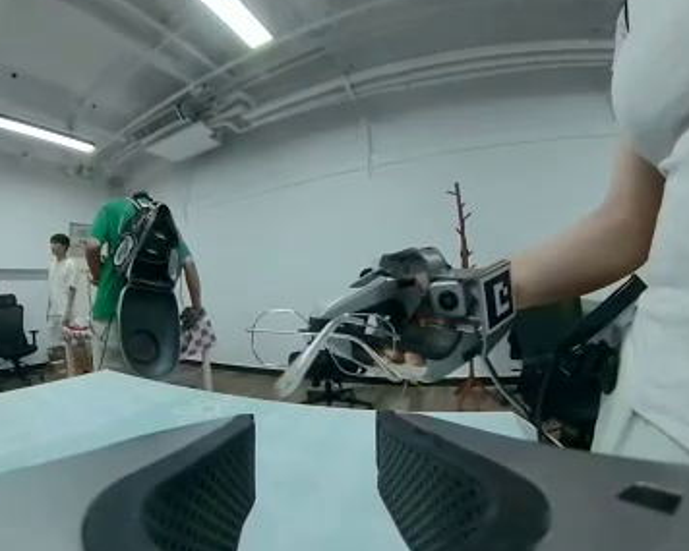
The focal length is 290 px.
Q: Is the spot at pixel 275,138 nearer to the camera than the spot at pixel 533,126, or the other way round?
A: The spot at pixel 533,126
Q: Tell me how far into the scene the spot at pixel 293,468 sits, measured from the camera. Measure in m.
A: About 0.37m
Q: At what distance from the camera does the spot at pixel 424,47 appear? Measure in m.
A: About 2.53m
